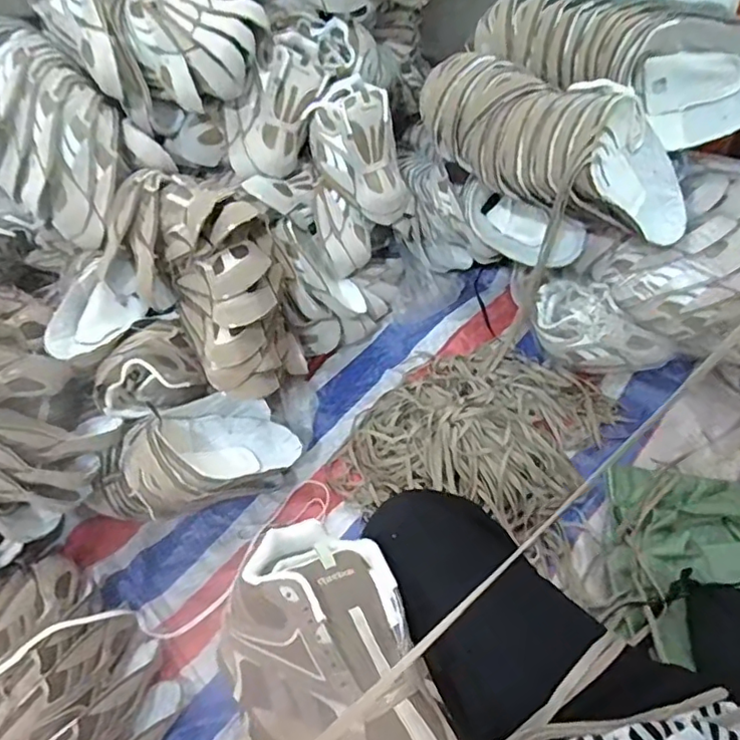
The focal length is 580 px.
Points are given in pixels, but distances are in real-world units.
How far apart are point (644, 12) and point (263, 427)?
83.9 centimetres

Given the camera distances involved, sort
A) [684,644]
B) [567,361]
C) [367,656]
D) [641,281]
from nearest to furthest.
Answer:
[367,656] < [684,644] < [641,281] < [567,361]

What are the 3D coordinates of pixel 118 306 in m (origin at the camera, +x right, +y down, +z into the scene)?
(-0.418, -0.105, 0.995)

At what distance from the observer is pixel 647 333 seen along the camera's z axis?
101.7 cm

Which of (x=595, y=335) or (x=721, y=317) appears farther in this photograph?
(x=595, y=335)

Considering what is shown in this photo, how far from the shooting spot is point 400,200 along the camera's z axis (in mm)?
1116

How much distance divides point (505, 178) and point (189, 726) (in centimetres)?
93.5

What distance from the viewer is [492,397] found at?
101.6cm

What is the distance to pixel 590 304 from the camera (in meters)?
1.000

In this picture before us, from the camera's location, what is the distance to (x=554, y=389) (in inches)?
42.55

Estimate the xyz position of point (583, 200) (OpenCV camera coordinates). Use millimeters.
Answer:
(318, -250, 851)

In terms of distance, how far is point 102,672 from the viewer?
79.6 cm

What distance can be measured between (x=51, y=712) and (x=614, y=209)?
1.009 m

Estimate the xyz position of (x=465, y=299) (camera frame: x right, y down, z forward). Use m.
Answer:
(0.206, -0.149, 1.236)

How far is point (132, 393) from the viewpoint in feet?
3.043

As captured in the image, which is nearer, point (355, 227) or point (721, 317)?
point (721, 317)

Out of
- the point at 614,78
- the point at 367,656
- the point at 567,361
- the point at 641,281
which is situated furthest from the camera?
the point at 567,361

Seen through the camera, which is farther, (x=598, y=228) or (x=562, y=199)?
(x=598, y=228)

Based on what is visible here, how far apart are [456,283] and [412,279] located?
0.098 meters

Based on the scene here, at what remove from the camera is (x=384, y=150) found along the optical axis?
1083 millimetres

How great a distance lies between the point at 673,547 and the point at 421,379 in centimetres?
49.7

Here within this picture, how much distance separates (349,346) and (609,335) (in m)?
0.494

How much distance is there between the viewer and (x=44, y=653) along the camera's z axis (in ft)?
2.444
